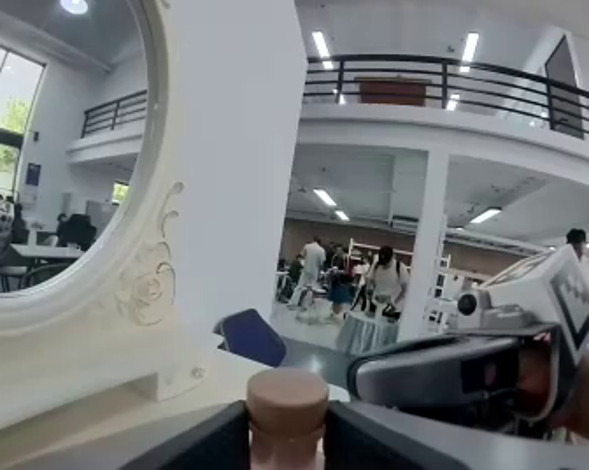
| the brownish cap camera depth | 0.09 metres |
